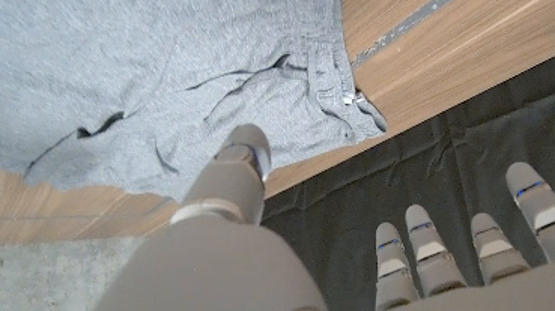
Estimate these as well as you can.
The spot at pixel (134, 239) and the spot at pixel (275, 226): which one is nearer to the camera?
Going with the spot at pixel (275, 226).

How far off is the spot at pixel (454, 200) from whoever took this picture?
Maybe 51.2 cm.

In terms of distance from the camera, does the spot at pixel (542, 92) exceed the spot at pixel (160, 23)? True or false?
True

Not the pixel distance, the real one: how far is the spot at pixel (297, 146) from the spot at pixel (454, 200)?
Approximately 27.9 cm.

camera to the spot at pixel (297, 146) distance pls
I'd say 55.9 cm.

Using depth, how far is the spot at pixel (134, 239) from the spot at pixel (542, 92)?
103.9 cm or so.

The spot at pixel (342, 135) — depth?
It's about 54.2 cm away.

